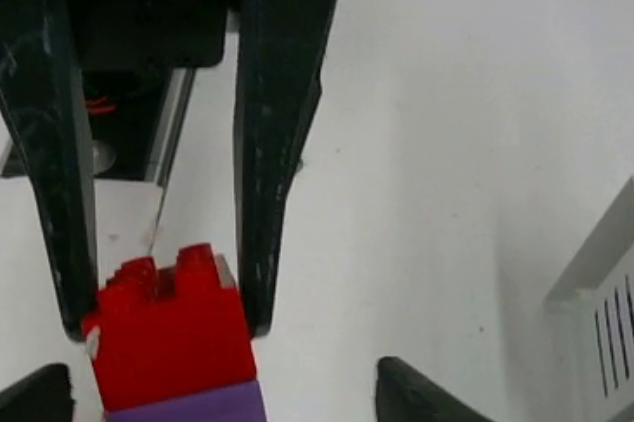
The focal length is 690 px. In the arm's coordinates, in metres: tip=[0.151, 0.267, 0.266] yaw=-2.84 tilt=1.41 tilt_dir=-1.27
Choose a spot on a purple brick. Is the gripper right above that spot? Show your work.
Purple brick: at (222, 417)
Going straight down, the gripper lands at: (223, 376)
Gap right in the picture ~ 0.000 m
Gap up in the picture ~ -0.011 m
Picture right, in the arm's axes = (cos(yaw), sin(yaw)) = (cos(-2.84), sin(-2.84)) = (-0.955, -0.297)
Picture up, in the arm's axes = (-sin(yaw), cos(yaw)) = (0.297, -0.955)
Move = gap right * picture right + gap up * picture up = 0.000 * (-0.955, -0.297) + (-0.011) * (0.297, -0.955) = (-0.003, 0.011) m
Target = tip + move = (0.151, 0.267) + (-0.003, 0.011) = (0.148, 0.278) m
Length of the move = sqrt((-0.003)**2 + 0.011**2) = 0.011 m
Lined up (within 0.02 m)? 0.011 < 0.02, so yes
